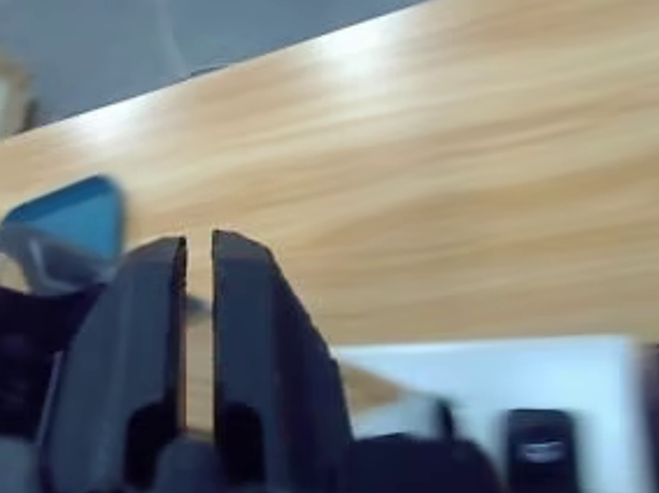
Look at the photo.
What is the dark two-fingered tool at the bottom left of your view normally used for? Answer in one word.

Gripping

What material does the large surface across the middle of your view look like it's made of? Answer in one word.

Wood

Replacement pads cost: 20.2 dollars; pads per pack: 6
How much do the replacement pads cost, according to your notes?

20.2 dollars

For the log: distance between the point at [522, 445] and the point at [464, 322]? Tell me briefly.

About 25.5 centimeters apart.

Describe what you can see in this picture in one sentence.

A blurry view over a light wood-grain surface shows dark gripper fingers at the lower left, a blue object beside them, and a white area with a dark object on it at the lower right.

